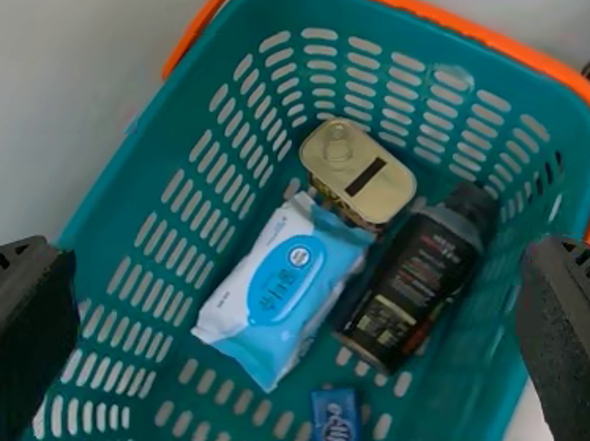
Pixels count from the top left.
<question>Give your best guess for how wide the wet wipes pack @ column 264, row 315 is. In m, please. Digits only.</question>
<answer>0.078</answer>
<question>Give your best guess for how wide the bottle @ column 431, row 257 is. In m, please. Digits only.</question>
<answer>0.060</answer>
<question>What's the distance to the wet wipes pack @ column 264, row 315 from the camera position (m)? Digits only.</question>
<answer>0.477</answer>
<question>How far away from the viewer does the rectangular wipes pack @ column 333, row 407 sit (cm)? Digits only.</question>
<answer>47.9</answer>
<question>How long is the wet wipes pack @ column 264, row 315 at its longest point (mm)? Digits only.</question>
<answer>141</answer>
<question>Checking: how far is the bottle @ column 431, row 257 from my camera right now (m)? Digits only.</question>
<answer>0.472</answer>
